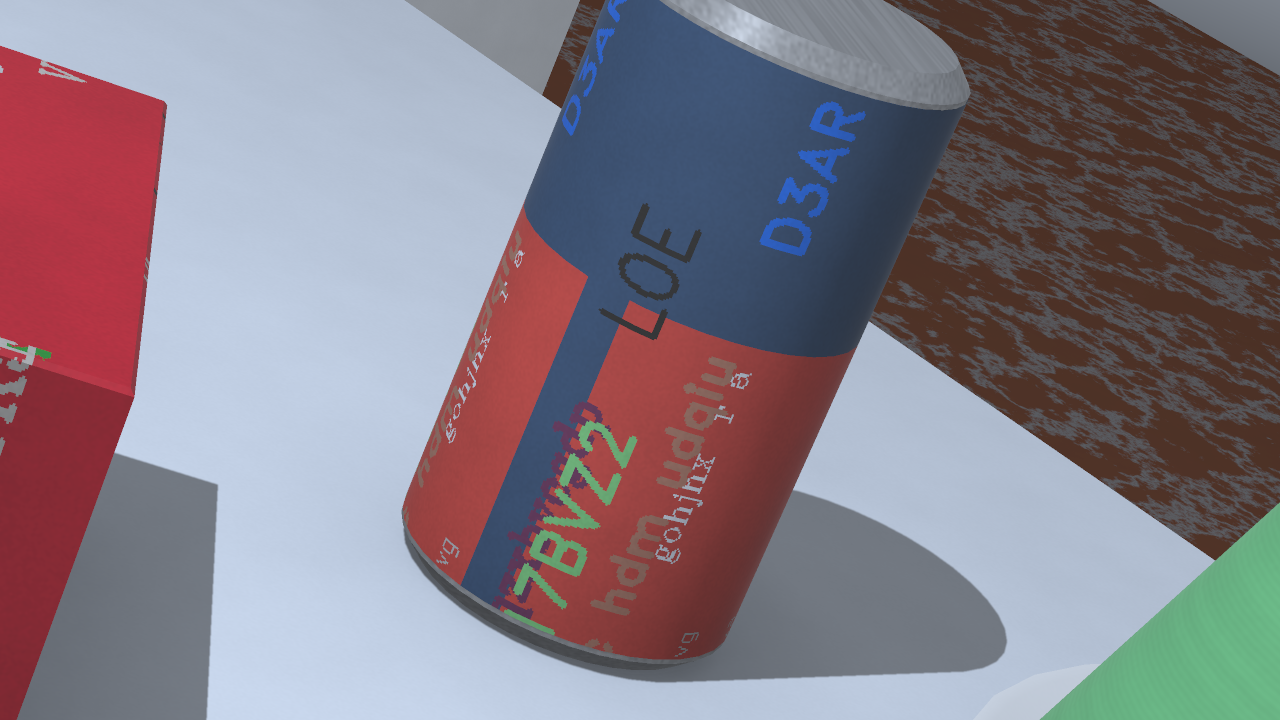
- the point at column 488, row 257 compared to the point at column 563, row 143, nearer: The point at column 563, row 143.
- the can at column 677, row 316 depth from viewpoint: 542 mm.
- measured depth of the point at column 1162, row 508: 3076 mm.
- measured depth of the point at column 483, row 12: 1825 mm.
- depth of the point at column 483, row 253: 751 mm.
